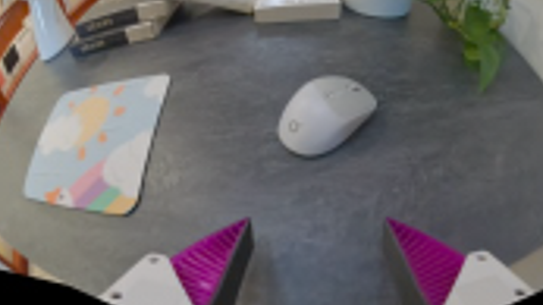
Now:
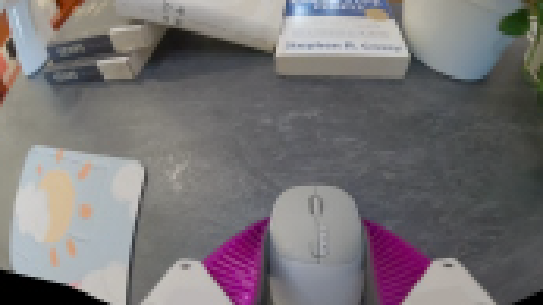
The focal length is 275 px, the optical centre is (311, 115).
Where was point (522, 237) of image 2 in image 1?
[439, 96]
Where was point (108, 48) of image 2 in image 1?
[133, 19]
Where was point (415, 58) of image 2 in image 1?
[347, 8]
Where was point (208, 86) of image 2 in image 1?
[210, 34]
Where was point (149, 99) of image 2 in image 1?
[168, 46]
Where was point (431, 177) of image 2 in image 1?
[358, 62]
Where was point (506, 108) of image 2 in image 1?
[420, 31]
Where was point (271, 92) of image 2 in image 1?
[252, 32]
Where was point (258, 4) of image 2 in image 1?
out of view
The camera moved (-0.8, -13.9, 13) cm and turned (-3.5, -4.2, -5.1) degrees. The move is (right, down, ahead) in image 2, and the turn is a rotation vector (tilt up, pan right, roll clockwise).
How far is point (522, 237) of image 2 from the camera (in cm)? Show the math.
Match in image 1: (439, 96)
Lens distortion: too large to triangulate
Depth by eye ≈ 17.2 cm
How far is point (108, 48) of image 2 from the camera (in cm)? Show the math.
Match in image 1: (133, 19)
Lens distortion: too large to triangulate
Depth by eye ≈ 27.7 cm
